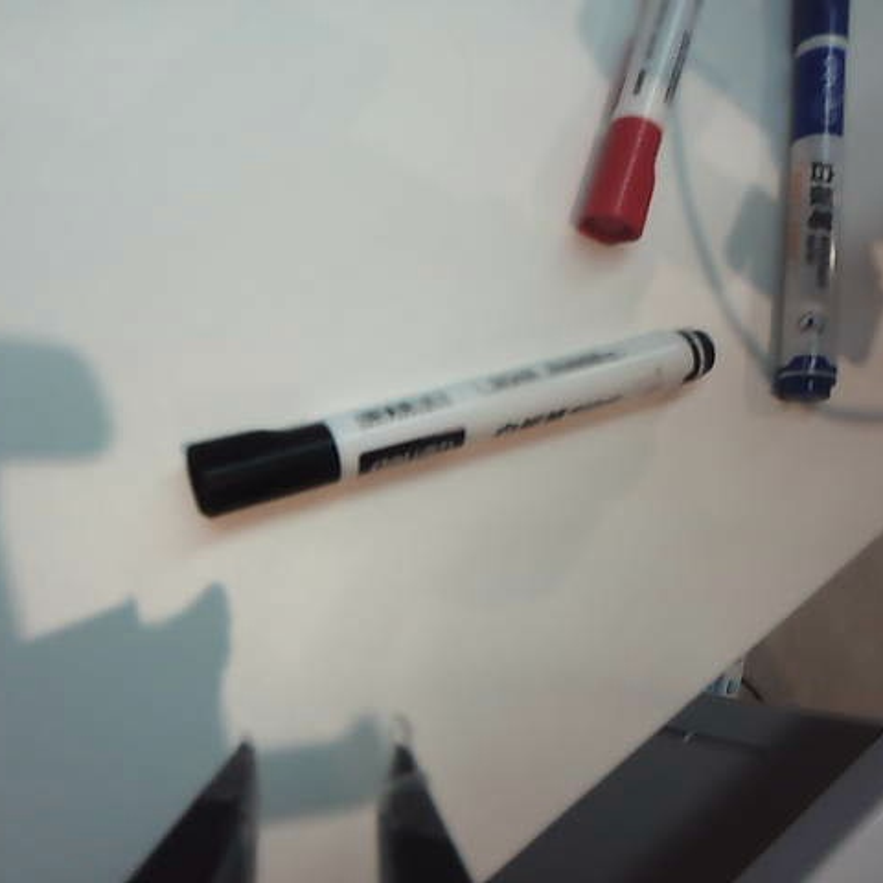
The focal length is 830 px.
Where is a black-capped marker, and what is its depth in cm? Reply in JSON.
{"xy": [444, 420], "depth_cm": 19.5}
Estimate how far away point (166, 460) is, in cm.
18.5
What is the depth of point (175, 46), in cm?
19.4
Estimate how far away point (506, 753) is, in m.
0.208
